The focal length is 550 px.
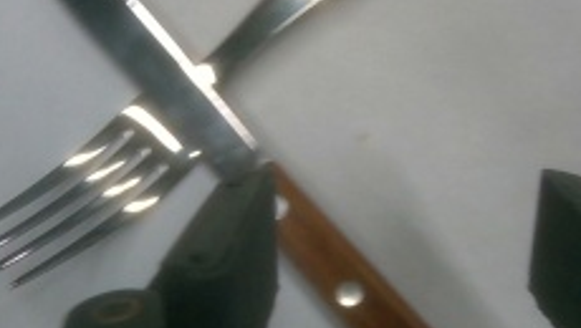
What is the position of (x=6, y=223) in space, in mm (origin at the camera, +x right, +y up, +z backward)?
(-72, -15, -150)

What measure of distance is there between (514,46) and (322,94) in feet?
0.183

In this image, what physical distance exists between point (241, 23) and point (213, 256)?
3.63 inches

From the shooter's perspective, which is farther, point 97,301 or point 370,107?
point 370,107

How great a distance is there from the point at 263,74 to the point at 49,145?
0.195ft

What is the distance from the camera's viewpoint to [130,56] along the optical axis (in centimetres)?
15.5

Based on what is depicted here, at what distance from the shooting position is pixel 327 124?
14.9 centimetres

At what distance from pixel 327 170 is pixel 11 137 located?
84mm

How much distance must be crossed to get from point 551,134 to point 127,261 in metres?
0.118

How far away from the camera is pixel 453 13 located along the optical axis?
152mm

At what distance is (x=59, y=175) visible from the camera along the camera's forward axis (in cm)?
15.1

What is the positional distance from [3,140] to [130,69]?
1.48 inches

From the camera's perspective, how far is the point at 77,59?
0.514 ft

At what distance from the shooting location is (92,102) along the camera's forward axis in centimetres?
15.4

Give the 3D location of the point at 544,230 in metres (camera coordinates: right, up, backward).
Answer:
(0.044, -0.012, -0.091)

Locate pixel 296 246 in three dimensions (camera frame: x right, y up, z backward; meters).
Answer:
(0.002, -0.021, -0.140)

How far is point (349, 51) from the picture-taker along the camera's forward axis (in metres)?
0.152

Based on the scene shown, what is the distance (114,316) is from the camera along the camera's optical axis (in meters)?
0.067

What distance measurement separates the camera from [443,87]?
0.148 m

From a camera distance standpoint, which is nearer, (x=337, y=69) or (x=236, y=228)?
(x=236, y=228)
